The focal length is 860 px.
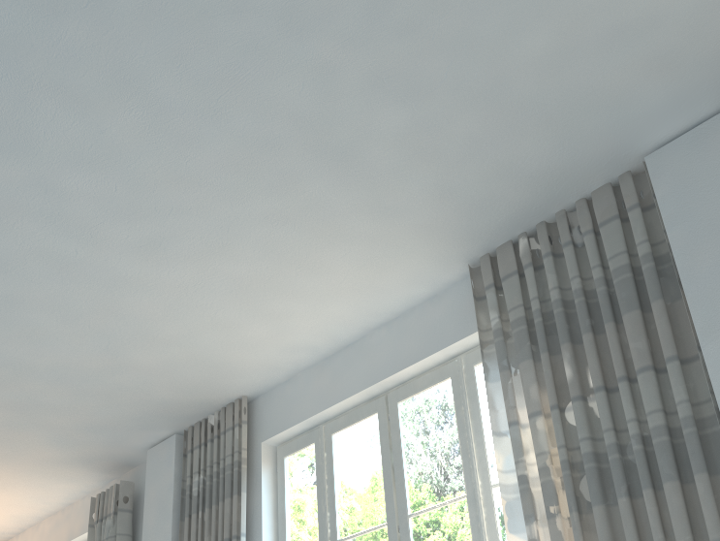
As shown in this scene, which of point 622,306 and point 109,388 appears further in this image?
point 109,388

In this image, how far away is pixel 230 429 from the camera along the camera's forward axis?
17.3 feet

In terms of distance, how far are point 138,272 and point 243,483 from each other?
1611 mm

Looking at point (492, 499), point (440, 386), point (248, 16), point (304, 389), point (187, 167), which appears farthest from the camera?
point (304, 389)

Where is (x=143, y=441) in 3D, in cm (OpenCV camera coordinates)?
(-149, 118, 585)

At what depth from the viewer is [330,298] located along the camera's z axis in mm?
4370

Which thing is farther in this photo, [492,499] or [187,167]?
[492,499]

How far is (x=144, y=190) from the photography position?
353 cm

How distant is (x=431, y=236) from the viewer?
13.0ft

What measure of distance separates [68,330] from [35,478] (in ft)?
7.96

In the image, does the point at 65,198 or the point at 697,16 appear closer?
the point at 697,16

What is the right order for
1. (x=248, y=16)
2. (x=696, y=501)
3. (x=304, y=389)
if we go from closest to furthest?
1. (x=248, y=16)
2. (x=696, y=501)
3. (x=304, y=389)

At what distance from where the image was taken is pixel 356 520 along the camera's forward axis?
4464mm

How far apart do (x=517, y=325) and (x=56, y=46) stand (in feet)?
7.19

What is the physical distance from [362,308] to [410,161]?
47.0 inches

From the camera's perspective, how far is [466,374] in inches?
166

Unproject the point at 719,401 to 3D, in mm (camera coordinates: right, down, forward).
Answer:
(1231, 451, 2980)

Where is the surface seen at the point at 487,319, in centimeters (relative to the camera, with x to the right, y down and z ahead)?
(60, 23, 405)

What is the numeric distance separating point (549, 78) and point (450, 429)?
180 centimetres

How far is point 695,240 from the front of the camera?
326 centimetres

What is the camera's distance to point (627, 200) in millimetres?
3602

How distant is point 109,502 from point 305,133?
3.81 meters

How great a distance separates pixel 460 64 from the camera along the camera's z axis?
3.07 meters
